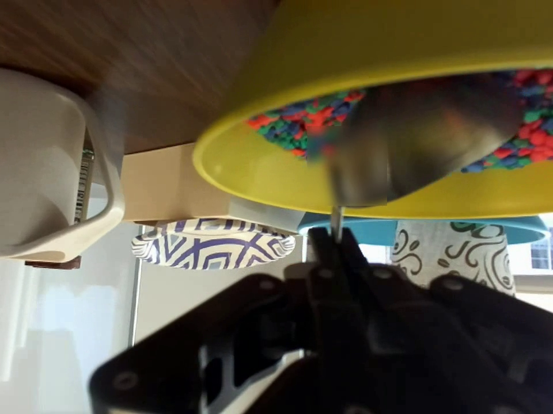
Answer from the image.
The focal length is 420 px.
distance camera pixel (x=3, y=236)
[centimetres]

21.0 cm

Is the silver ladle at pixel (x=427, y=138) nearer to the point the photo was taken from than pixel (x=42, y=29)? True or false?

true

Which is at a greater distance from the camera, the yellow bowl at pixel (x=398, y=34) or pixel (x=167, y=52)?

pixel (x=167, y=52)

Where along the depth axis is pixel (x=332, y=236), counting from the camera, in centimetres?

15.7 cm

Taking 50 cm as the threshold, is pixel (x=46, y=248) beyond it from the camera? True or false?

false

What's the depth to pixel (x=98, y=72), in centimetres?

23.1 cm

